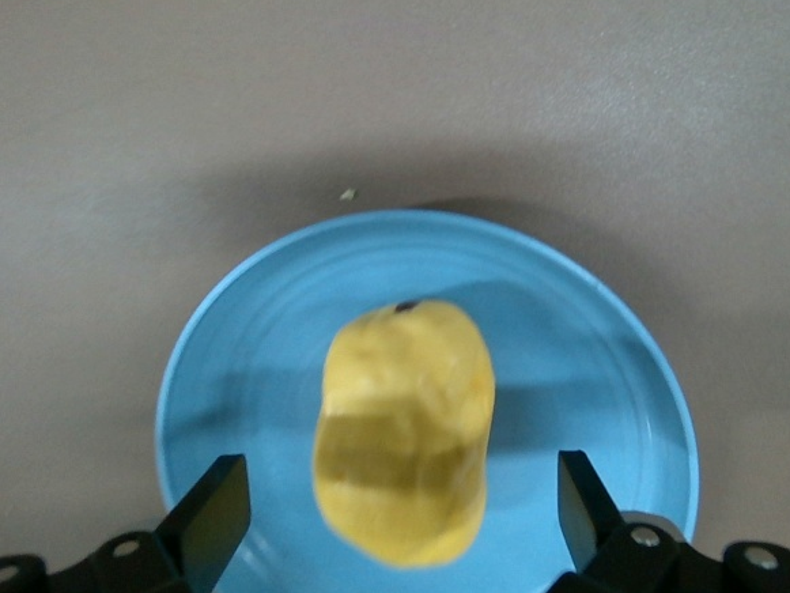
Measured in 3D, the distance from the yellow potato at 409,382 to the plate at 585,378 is 7.0 centimetres.
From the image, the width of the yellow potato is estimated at 5.5 centimetres.
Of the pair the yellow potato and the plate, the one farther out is the plate.
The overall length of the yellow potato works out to 8.5 centimetres.
